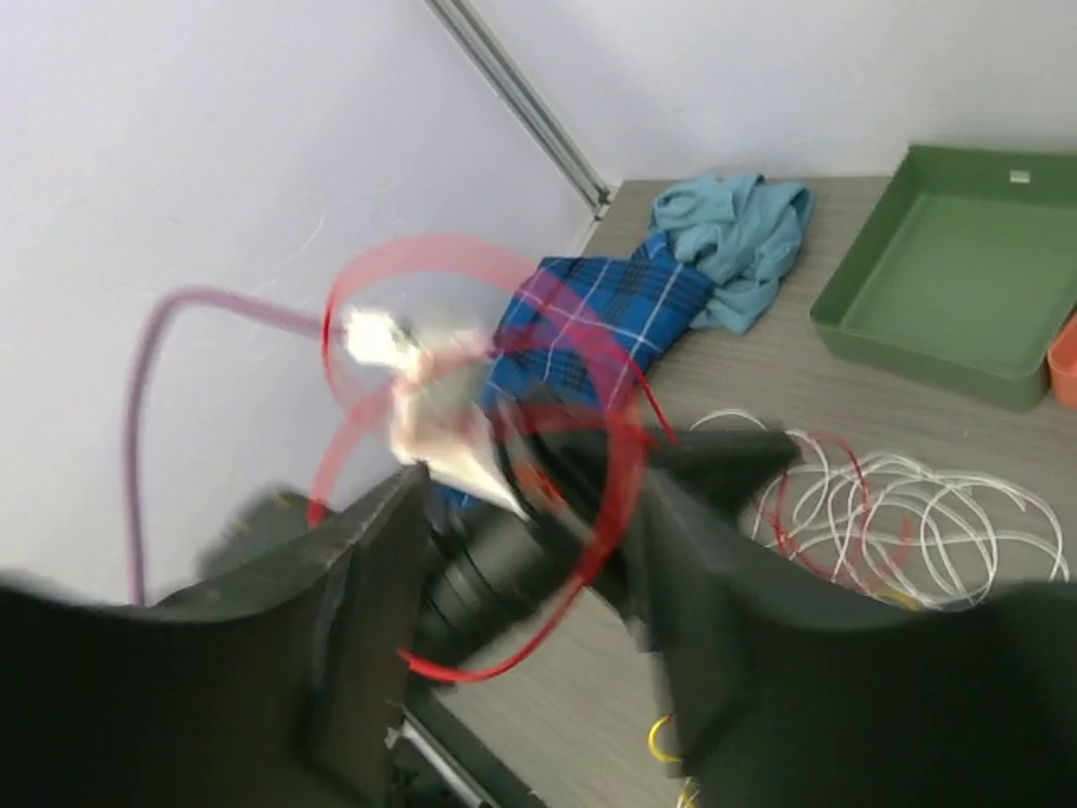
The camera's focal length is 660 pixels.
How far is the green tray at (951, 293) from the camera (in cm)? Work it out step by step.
True size ≈ 20.8 cm
Opposite edges: (921, 379), (990, 152)
Apparent size = √((990 − 921)² + (379 − 152)²) = 237 px
Distance from the camera = focal length × true size ÷ apparent size = 660 × 20.8 ÷ 237 = 57.9 cm
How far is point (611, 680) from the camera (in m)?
0.600
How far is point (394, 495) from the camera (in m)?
0.118
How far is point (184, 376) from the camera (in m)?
0.675
